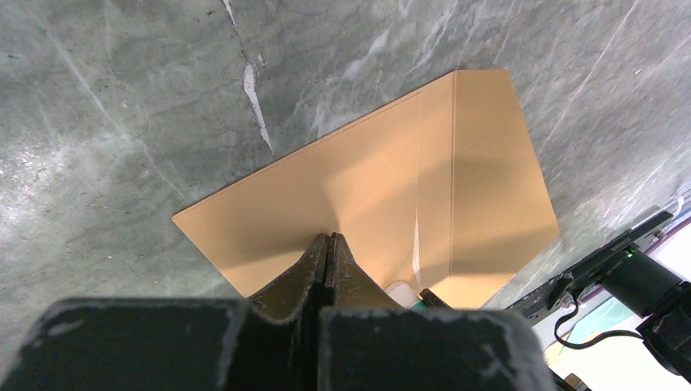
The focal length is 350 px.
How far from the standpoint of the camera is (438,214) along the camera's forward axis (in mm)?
183

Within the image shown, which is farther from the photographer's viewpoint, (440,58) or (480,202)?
(480,202)

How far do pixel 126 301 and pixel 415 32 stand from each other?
109mm

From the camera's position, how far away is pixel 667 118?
0.262 metres

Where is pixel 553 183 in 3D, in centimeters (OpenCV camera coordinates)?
(14.0, -0.9, 23.4)

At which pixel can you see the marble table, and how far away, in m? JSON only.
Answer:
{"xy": [98, 122], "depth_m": 0.084}

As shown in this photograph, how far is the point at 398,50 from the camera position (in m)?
0.113

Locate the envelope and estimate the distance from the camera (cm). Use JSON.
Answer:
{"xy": [383, 179], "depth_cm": 14.5}

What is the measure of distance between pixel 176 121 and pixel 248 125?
0.064ft

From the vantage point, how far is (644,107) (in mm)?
231

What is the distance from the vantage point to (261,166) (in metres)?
0.115

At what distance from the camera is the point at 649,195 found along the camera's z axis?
0.374m

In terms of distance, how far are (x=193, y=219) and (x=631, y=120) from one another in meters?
0.276

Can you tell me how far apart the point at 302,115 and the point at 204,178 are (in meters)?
0.036

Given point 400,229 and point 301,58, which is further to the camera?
point 400,229

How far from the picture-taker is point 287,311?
0.231 feet

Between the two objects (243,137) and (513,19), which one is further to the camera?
(513,19)

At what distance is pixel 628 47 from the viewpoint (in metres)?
0.177

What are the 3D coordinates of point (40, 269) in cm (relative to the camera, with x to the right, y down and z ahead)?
(-8.7, 2.0, 9.9)
